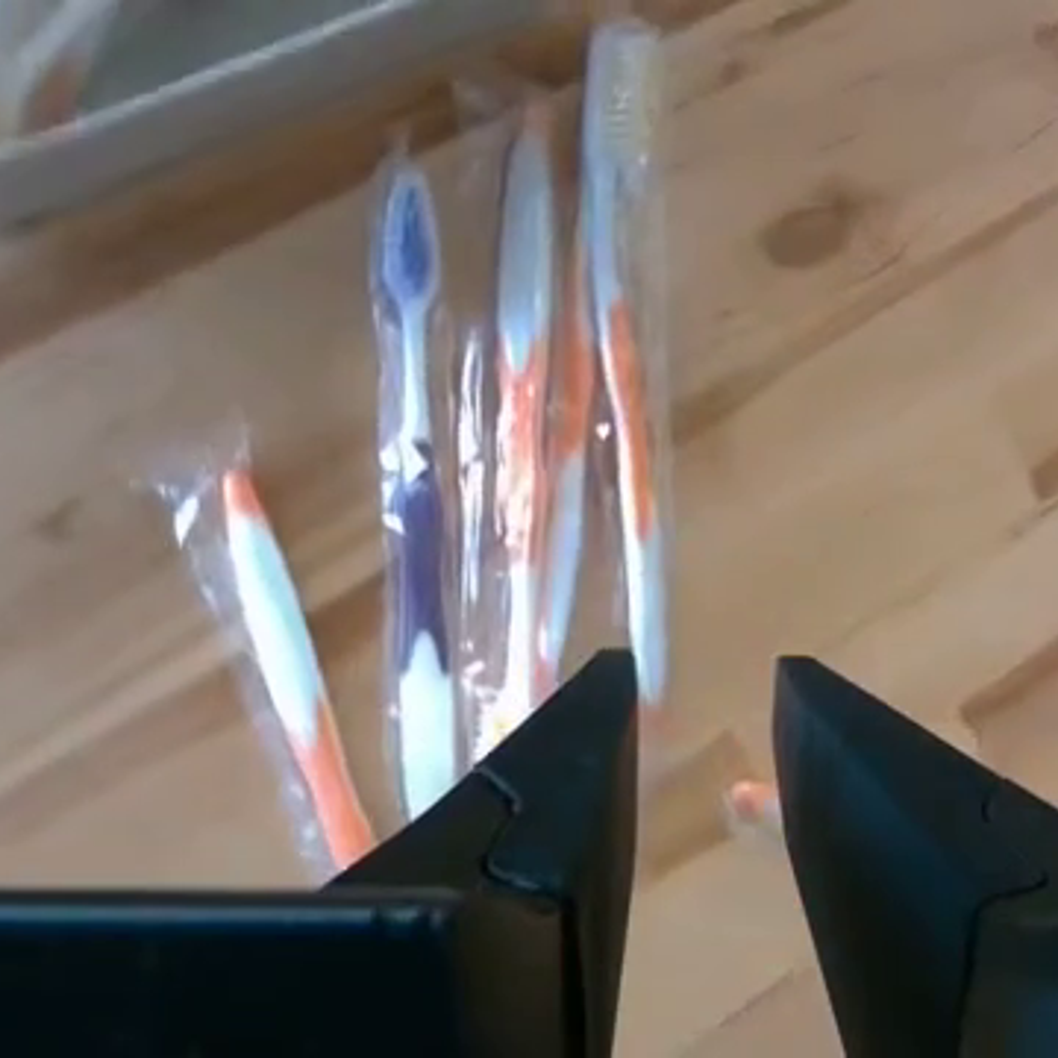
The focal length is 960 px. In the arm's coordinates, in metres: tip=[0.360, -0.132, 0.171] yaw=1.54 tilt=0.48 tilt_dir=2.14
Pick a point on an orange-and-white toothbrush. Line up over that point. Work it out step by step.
Orange-and-white toothbrush: at (263, 577)
Where the gripper would land: (426, 565)
Error right in the image ≈ -0.040 m
Error up in the image ≈ -0.001 m
Image right, in the arm's axes = (cos(yaw), sin(yaw)) = (cos(1.54), sin(1.54)) = (0.031, 1.000)
Image up, in the arm's axes = (-sin(yaw), cos(yaw)) = (-1.000, 0.031)
Move = error right × image right + error up × image up = -0.040 × (0.031, 1.000) + (-0.001) × (-1.000, 0.031) = (0.000, -0.040) m
New position = tip + move = (0.360, -0.132) + (0.000, -0.040) = (0.360, -0.172) m
Length of the move = √(0.000² + (-0.040)²) = 0.040 m
Lined up before the move (within 0.02 m)? 0.040 ≥ 0.02, so no
